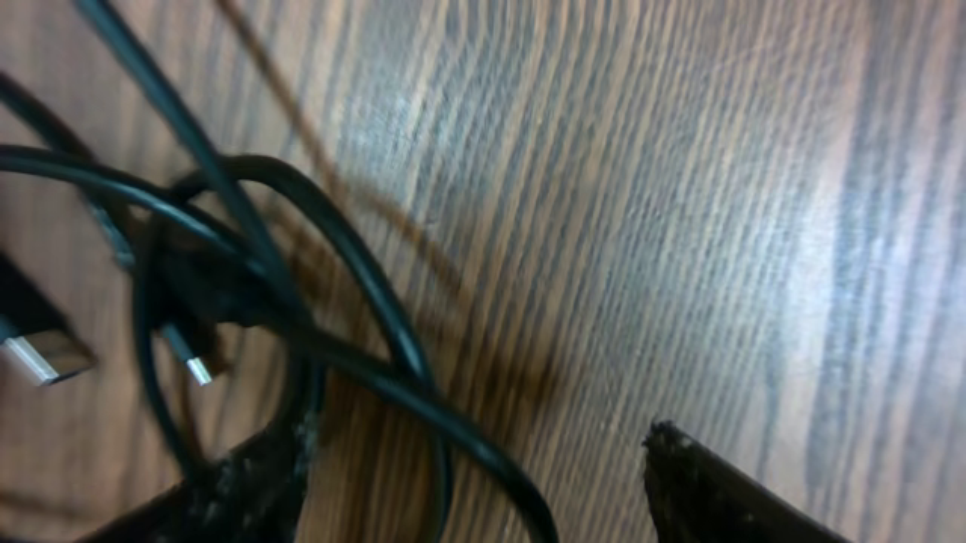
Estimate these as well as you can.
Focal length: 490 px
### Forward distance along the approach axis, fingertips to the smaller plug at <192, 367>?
2.6 centimetres

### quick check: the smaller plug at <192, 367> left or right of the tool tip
left

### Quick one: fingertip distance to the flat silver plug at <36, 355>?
10.9 centimetres

